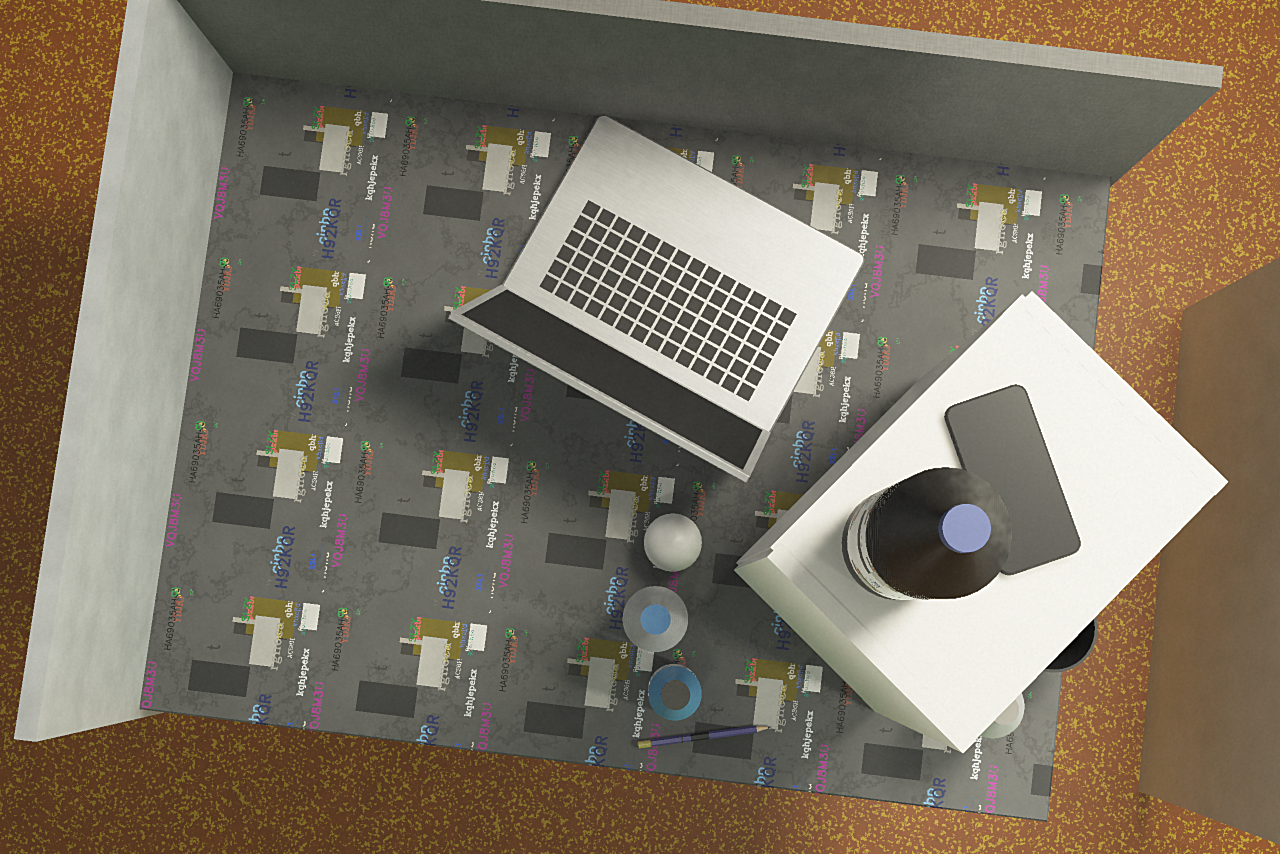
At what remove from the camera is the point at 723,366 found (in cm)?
197.7

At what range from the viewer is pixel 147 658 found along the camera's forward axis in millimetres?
1961

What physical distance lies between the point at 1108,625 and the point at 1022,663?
140.6 centimetres

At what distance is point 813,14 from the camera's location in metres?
2.85

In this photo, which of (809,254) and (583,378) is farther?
(809,254)

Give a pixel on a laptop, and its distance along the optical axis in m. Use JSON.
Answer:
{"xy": [669, 296], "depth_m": 1.986}

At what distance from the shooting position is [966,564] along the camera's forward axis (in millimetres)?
1156

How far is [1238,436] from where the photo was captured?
8.071 ft

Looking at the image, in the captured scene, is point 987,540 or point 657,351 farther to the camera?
point 657,351

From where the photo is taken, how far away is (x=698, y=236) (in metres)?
1.99

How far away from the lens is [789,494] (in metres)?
1.98

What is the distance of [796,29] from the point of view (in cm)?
166.5

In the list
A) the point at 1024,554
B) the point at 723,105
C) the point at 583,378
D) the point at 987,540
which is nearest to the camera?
the point at 987,540

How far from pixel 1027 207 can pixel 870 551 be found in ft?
2.83

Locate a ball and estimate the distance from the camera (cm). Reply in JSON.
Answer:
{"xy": [672, 542], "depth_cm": 190.9}

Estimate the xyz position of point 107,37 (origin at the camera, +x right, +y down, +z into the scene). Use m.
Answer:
(-0.842, -0.616, 2.853)

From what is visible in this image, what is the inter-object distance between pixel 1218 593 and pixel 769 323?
877 mm

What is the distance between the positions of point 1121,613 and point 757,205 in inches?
43.73

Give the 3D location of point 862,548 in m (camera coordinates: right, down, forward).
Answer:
(0.160, 0.087, 1.297)
